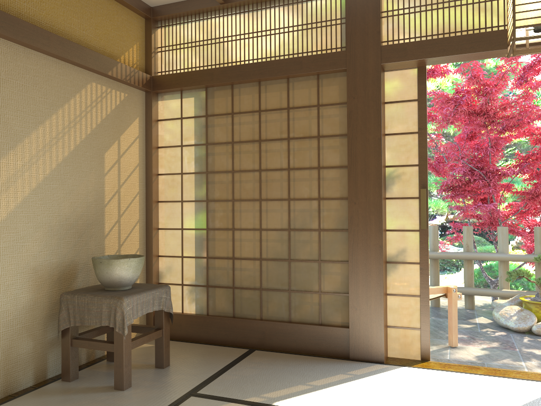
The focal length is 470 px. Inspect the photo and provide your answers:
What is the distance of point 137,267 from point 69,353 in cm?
71

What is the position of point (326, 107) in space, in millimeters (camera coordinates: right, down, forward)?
(445, -766, 3745)

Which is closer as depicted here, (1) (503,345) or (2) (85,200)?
(2) (85,200)

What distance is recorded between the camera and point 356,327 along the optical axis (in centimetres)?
355

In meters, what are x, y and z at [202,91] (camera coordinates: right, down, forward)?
(-0.60, -0.99, 4.16)

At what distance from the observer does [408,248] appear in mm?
3608

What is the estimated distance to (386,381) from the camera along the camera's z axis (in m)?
3.09

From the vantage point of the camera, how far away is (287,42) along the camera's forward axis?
3.87 metres

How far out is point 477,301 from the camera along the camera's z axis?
22.2 ft

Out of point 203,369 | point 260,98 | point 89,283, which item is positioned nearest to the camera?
point 203,369

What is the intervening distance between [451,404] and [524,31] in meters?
2.04

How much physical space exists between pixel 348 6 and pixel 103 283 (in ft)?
8.92

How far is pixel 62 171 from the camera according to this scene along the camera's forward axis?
336cm

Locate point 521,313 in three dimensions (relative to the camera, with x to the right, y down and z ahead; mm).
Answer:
(2589, 1138, 4839)

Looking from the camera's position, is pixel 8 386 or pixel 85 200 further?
pixel 85 200

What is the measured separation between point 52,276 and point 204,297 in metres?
1.32

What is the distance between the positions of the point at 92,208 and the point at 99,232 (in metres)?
0.20

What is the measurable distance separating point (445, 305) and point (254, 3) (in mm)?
4744

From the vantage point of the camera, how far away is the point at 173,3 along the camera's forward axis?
4.17 meters

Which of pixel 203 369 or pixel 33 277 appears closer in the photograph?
pixel 33 277

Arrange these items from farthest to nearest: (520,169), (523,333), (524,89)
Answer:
(520,169) > (524,89) > (523,333)

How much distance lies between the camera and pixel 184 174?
421cm

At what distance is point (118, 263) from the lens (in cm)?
313
